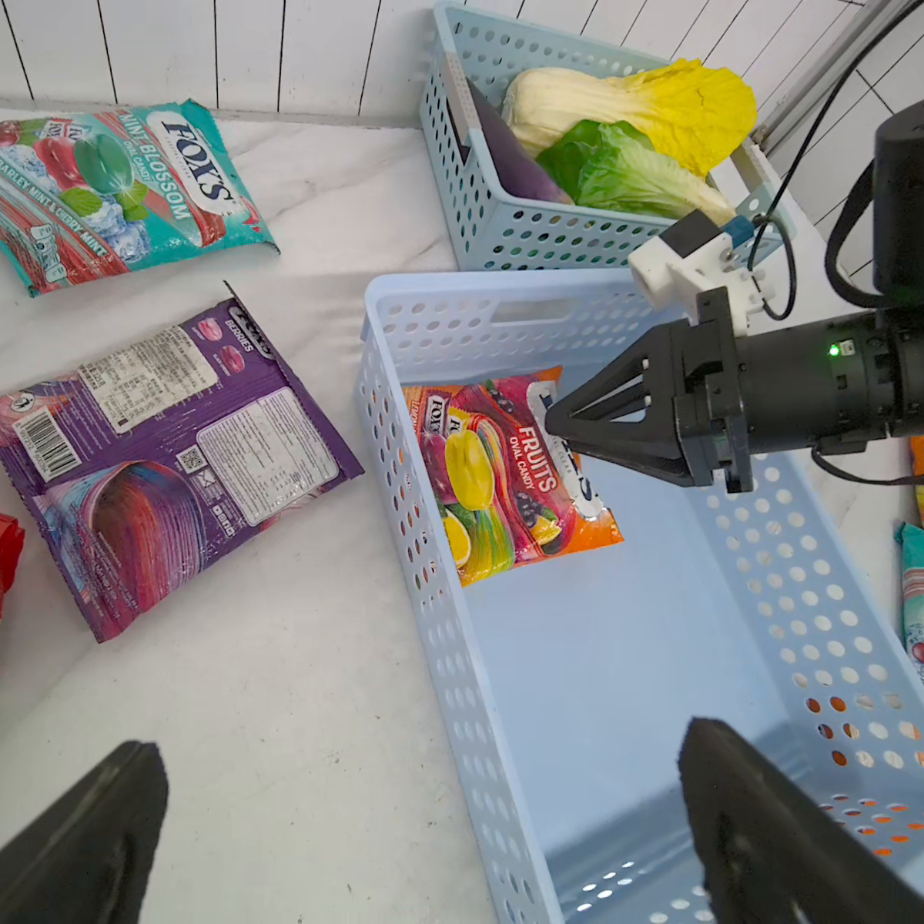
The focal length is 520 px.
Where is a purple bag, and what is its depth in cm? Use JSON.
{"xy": [164, 450], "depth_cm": 26.9}
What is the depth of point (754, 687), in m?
0.341
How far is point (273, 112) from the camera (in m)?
0.443
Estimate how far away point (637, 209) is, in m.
0.403
